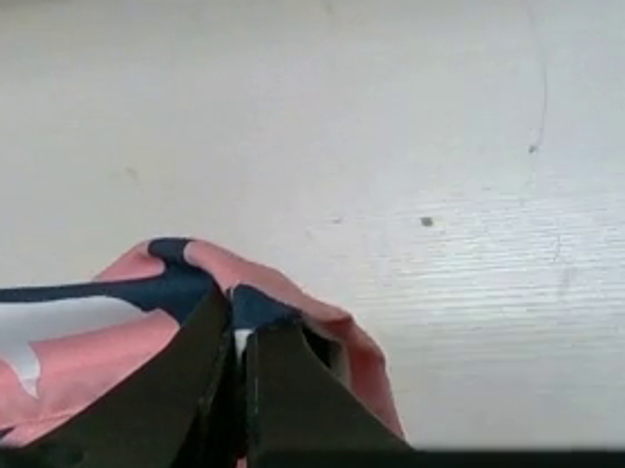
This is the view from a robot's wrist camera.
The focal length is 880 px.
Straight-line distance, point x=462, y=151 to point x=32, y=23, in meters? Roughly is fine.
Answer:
0.35 m.
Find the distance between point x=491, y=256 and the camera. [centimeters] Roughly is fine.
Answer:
50 cm.
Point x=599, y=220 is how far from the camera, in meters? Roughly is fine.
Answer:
0.49 m.
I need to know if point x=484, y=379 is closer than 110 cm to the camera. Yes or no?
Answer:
Yes.
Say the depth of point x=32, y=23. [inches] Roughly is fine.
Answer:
26 in.
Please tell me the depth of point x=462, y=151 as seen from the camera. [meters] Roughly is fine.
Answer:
0.52 m.
